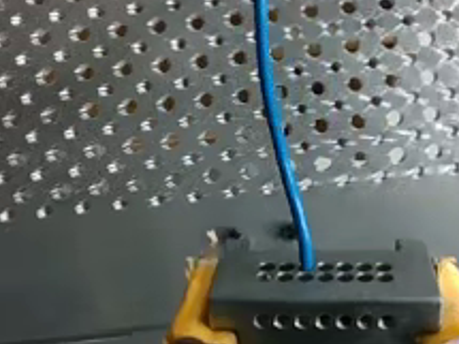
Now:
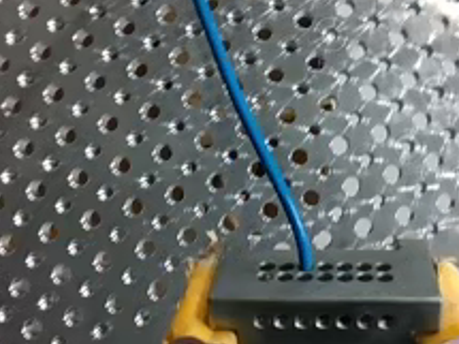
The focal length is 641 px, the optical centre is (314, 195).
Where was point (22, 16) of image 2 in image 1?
out of view
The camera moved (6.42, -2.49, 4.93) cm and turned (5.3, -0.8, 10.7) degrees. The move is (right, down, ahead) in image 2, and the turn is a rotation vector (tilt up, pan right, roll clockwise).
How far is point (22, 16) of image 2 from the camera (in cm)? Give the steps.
Match in image 1: out of view, so can't triangulate
Estimated depth: about 29.7 cm
